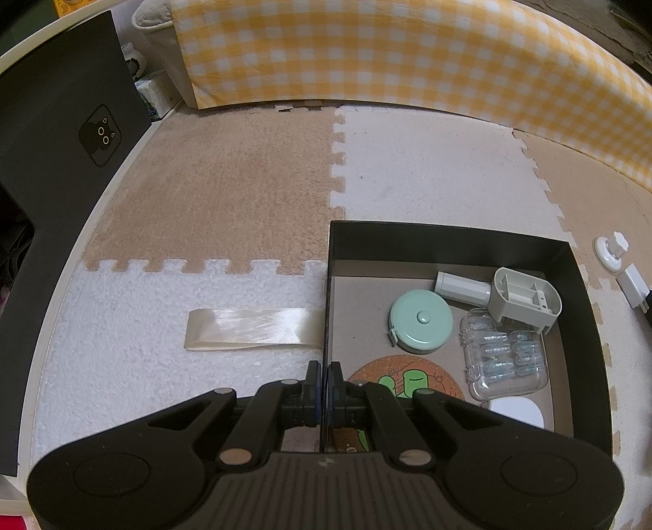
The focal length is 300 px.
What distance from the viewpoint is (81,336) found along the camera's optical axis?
23.3 cm

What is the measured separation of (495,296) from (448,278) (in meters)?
0.041

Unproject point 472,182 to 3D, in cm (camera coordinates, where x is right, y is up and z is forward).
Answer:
(17.5, 13.7, 31.3)

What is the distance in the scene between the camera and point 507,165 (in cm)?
33.2

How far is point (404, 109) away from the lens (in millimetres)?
389

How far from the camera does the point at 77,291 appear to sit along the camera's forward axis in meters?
0.257

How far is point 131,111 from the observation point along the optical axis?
34.2 cm

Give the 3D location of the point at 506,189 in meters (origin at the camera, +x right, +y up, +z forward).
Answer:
(0.223, 0.133, 0.309)

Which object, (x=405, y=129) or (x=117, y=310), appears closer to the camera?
(x=117, y=310)

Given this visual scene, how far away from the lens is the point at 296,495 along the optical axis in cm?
4.7

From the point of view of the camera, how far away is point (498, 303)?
0.205 m

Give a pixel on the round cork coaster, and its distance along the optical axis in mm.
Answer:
[407,378], 206 mm

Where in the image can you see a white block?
(633,285)

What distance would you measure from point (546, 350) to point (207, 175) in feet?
1.328

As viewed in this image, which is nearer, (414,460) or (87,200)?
(414,460)

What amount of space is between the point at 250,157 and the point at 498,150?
1.123 ft

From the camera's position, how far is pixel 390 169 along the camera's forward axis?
32.2 cm

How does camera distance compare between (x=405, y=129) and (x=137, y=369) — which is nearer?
(x=137, y=369)

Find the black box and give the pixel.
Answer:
(448, 241)

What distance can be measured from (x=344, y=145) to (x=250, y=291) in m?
0.223
